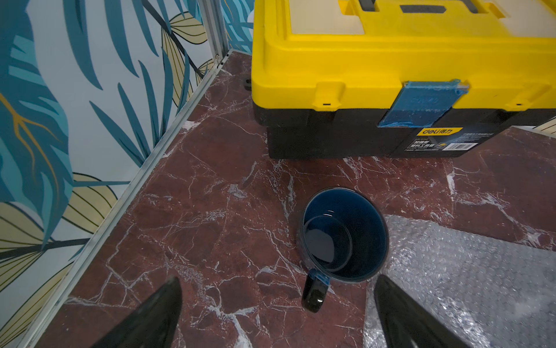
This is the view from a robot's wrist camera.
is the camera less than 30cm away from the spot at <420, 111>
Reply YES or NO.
YES.

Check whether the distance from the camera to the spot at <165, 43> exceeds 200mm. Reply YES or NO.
YES.

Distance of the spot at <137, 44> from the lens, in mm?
297mm.

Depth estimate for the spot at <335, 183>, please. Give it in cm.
31.2cm.

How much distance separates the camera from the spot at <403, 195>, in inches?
12.1in.

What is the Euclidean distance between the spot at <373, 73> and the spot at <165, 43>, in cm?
35.5cm.

